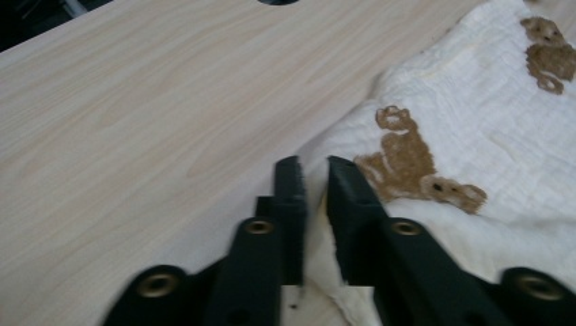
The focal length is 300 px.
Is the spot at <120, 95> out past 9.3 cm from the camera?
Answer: Yes.
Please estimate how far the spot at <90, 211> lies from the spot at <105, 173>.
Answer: Approximately 2.3 cm.
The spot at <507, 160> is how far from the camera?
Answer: Approximately 17.2 cm.
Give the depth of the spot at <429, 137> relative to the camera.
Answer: Approximately 17.9 cm.
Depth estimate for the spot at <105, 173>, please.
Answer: Approximately 17.2 cm.
